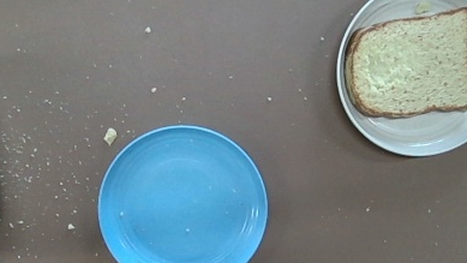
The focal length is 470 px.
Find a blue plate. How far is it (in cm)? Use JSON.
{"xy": [183, 196], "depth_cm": 56.0}
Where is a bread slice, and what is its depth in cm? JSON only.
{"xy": [407, 66], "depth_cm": 52.2}
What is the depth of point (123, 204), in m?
0.558
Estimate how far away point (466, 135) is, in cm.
53.3
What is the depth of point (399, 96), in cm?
52.6
